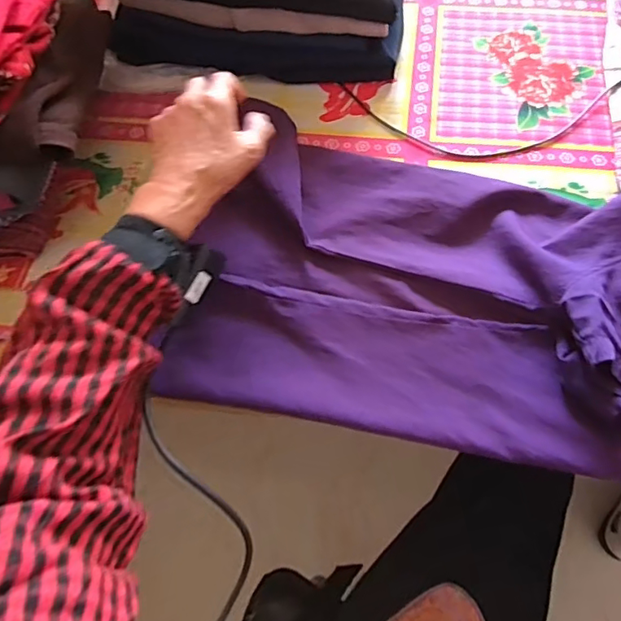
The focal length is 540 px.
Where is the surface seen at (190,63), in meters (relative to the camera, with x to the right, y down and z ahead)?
(-0.136, -0.288, 0.614)

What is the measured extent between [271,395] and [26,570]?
0.22 m

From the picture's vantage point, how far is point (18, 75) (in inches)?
18.67

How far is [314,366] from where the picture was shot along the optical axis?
48.7 cm

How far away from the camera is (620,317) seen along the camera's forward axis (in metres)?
0.43

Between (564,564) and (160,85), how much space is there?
3.381ft

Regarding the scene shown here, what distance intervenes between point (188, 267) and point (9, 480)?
18.4 cm

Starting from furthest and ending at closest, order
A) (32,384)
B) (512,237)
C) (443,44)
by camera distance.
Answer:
1. (443,44)
2. (512,237)
3. (32,384)

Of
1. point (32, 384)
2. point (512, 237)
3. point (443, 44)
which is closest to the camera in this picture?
point (32, 384)

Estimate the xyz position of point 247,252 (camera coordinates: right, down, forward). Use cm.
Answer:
(-5.7, -6.0, 53.5)

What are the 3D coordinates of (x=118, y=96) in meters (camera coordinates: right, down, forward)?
(-0.218, -0.253, 0.639)

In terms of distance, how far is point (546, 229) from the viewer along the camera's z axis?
0.49 m

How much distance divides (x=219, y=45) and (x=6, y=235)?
0.29 meters

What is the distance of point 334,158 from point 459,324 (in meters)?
0.22

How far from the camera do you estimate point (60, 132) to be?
506mm

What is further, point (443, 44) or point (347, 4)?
point (443, 44)

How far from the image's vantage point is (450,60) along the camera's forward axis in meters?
0.60

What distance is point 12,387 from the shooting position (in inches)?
14.16

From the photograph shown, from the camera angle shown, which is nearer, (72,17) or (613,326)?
(613,326)

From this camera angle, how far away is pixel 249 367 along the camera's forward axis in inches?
19.37

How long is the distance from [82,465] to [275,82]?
44.4 centimetres

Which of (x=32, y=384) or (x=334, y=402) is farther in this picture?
(x=334, y=402)

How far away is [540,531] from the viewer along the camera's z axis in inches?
23.68
